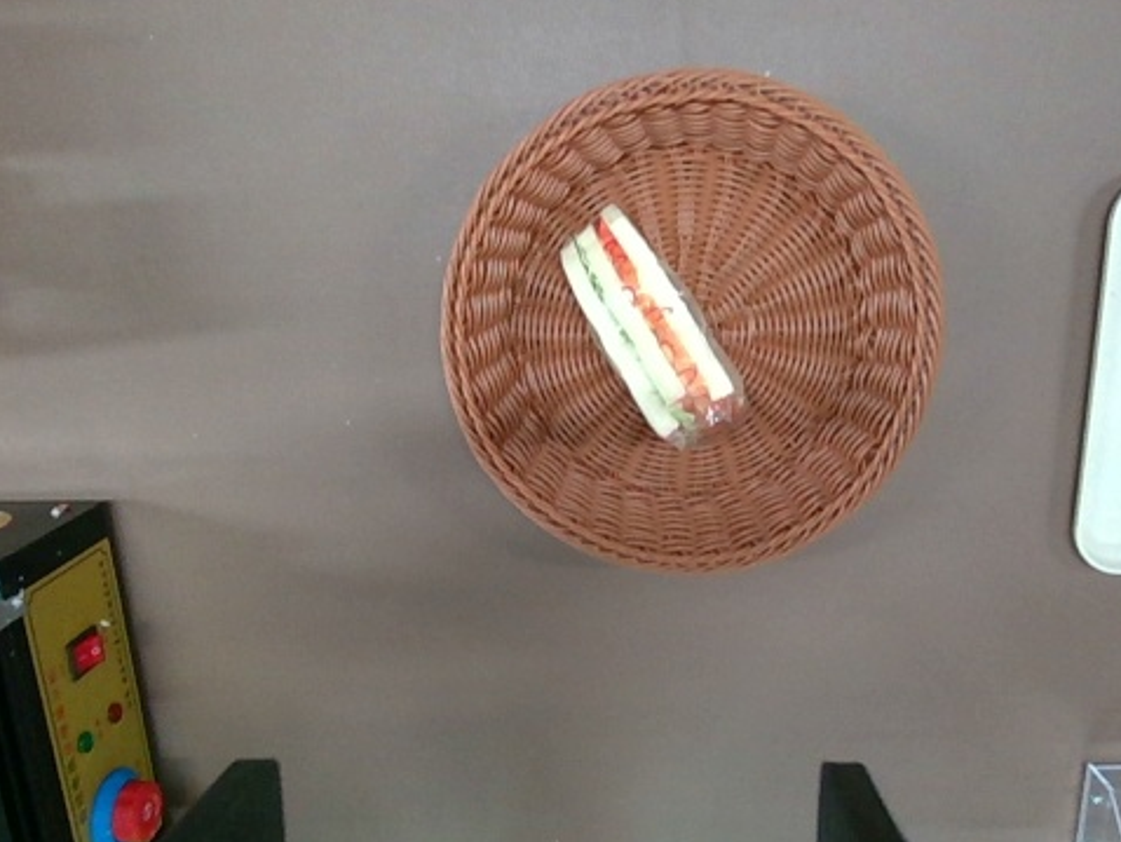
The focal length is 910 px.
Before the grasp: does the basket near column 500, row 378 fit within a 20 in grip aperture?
Yes.
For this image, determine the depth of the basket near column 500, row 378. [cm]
56.9 cm.
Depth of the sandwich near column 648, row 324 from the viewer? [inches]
19.5 in.
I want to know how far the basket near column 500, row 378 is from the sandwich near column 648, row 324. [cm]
11.9 cm.
